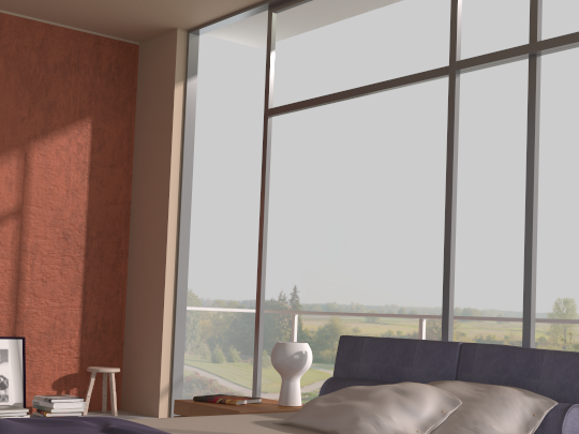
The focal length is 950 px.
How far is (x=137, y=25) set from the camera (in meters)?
7.16

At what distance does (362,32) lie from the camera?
24.5 meters

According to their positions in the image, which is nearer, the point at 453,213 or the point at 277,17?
the point at 453,213

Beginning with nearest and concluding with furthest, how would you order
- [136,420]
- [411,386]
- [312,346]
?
[411,386]
[136,420]
[312,346]

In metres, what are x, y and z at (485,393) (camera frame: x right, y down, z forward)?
(0.79, 0.71, 3.77)

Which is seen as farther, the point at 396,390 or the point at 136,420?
the point at 136,420

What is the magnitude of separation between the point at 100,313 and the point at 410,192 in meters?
17.4

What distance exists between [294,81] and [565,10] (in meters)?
7.21

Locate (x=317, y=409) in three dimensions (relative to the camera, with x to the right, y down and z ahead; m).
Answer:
(0.12, 0.81, 3.98)

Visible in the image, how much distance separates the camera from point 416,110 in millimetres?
24230

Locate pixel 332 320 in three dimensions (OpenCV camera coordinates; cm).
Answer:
(109, 261, 2374)

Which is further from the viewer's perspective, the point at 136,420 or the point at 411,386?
the point at 136,420

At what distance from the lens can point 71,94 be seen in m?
7.25

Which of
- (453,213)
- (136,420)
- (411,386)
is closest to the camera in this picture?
(411,386)

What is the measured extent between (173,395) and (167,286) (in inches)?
31.5

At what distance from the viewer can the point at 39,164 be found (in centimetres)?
706

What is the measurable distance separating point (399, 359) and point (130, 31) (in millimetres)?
3903

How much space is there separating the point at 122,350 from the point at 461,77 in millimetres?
18417

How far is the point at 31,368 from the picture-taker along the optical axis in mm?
6931

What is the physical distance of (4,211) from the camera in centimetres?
688

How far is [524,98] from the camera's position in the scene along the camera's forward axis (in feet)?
79.4

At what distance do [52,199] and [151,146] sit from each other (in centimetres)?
85

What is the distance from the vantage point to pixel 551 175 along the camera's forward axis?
24.0m
